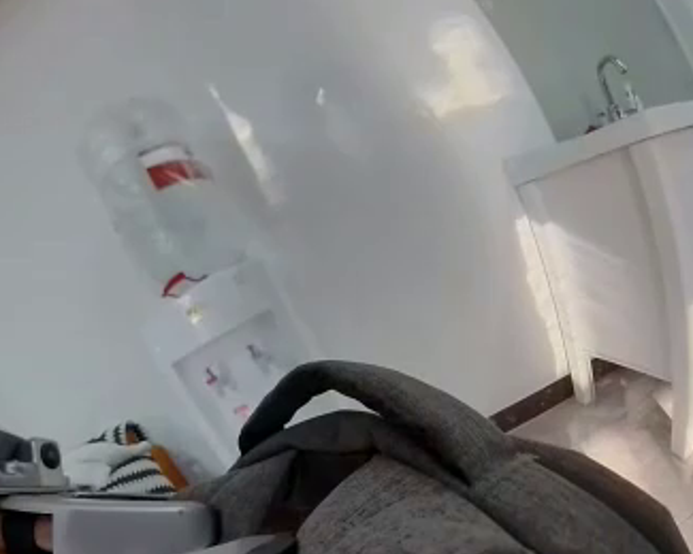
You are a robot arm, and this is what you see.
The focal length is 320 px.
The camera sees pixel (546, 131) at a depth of 978 millimeters.
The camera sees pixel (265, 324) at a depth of 599 millimeters.
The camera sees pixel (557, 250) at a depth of 894 millimeters.
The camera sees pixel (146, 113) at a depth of 703 millimeters.
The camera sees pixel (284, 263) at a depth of 898 millimeters.
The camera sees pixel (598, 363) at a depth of 939 millimeters.
